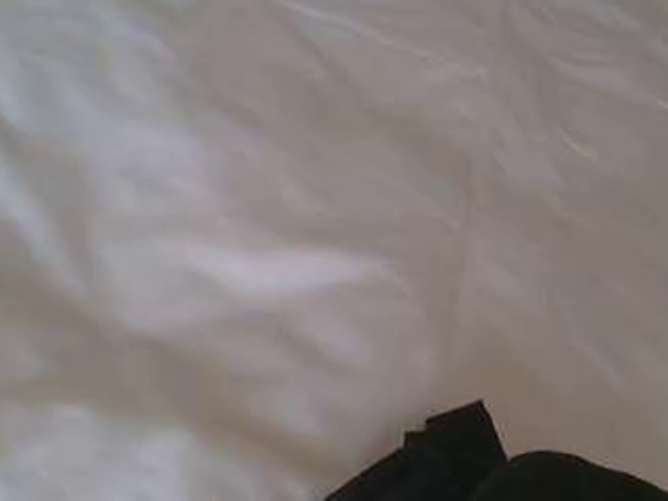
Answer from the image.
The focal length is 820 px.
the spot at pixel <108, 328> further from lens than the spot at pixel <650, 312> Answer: No
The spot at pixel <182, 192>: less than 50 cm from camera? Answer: Yes
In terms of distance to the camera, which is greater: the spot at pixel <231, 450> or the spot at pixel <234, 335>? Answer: spot at pixel <234, 335>
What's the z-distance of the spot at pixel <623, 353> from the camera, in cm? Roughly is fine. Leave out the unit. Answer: 44
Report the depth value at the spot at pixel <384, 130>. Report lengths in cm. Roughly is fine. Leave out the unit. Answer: 52
